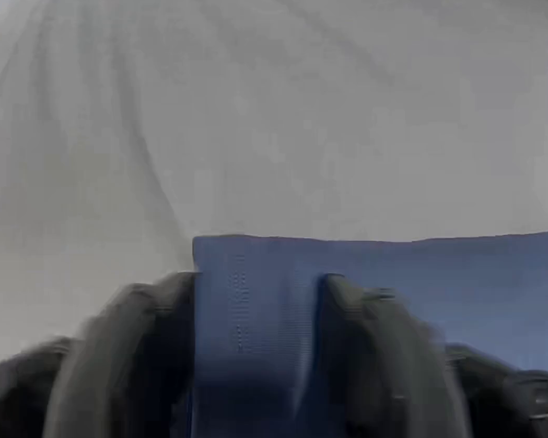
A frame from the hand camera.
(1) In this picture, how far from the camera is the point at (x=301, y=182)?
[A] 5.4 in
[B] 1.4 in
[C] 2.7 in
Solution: [A]
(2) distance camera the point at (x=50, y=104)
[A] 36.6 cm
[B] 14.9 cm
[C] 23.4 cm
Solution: [B]
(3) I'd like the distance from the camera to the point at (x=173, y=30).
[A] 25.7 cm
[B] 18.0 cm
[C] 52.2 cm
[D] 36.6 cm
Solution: [B]
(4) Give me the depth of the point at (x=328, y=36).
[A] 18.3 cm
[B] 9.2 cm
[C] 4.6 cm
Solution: [A]
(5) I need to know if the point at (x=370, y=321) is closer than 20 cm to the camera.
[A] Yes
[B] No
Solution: [A]
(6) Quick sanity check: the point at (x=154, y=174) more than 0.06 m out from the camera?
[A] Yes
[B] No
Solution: [A]
